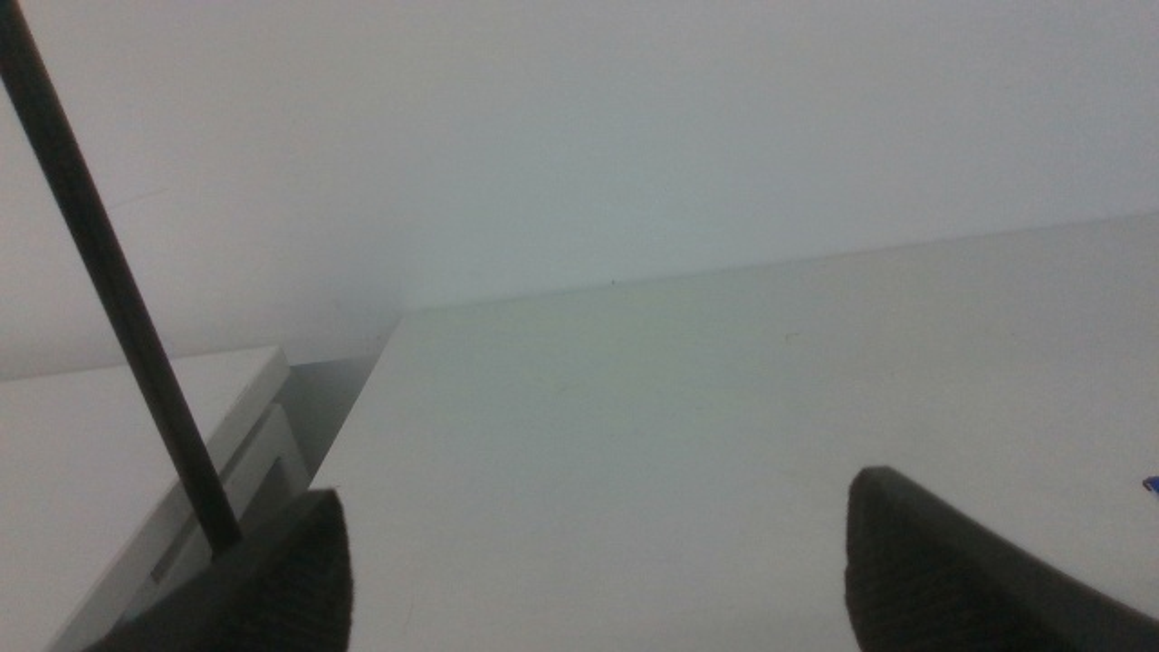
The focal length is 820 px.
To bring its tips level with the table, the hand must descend 171 mm.
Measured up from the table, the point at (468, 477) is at 0 mm.
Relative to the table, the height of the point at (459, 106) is 158 mm.
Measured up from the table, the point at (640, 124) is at 125 mm.
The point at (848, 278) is 0 mm above the table.
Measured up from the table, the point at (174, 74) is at 211 mm.
